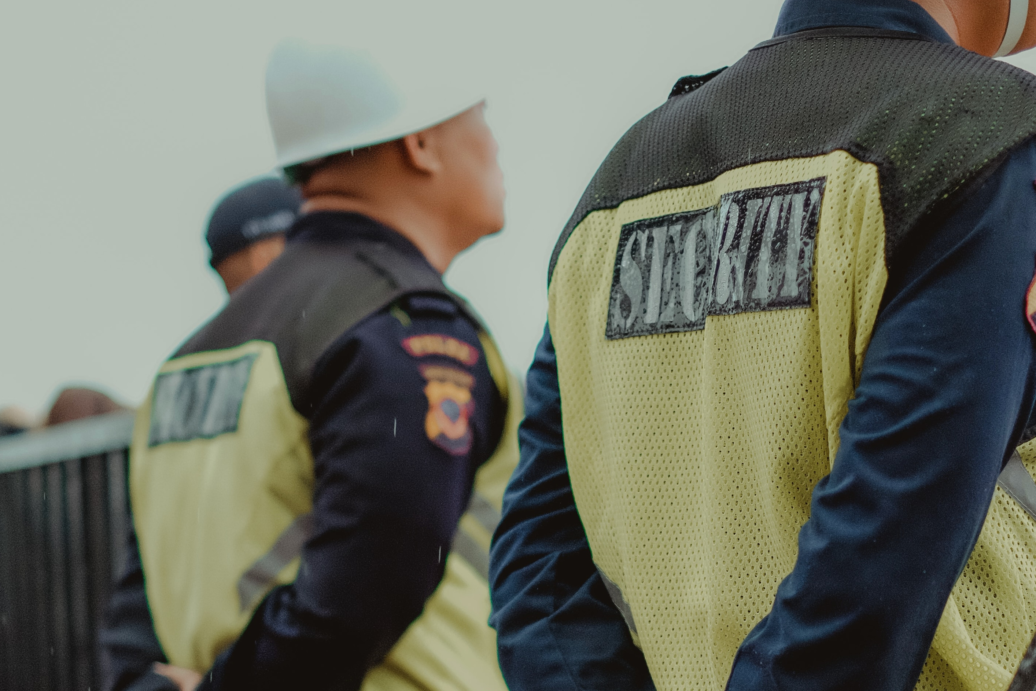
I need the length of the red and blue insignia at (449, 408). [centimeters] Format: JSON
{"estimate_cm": 12}
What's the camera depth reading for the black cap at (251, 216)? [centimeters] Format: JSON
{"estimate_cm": 281}
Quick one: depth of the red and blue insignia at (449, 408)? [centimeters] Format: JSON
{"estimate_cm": 197}
